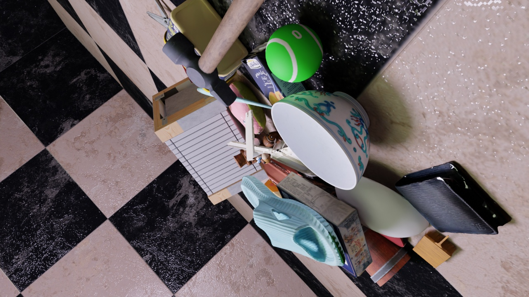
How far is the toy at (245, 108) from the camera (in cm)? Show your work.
Edge pixels: (229, 84), (264, 129)
Real size across the view: about 11.0 cm
Size in the image = sqrt((264 - 229)^2 + (129 - 84)^2) = 57 px
Focal length: about 380 px
Depth = focal length * real size / size in the image = 380 * 11.0 / 57 = 73.3 cm
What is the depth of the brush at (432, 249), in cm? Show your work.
Edge pixels: (423, 235), (449, 258)
Real size across the view: about 5.0 cm
Size in the image = sqrt((449 - 423)^2 + (258 - 235)^2) = 35 px
Depth = focal length * real size / size in the image = 380 * 5.0 / 35 = 54.3 cm
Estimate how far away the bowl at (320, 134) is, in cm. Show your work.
Edge pixels: (336, 91), (336, 187)
Real size across the view: about 12.3 cm
Size in the image = 187 - 91 = 96 px
Depth = focal length * real size / size in the image = 380 * 12.3 / 96 = 48.7 cm
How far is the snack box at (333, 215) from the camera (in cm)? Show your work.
Edge pixels: (291, 172), (369, 265)
Real size across the view: about 20.0 cm
Size in the image = sqrt((369 - 291)^2 + (265 - 172)^2) = 121 px
Depth = focal length * real size / size in the image = 380 * 20.0 / 121 = 62.8 cm
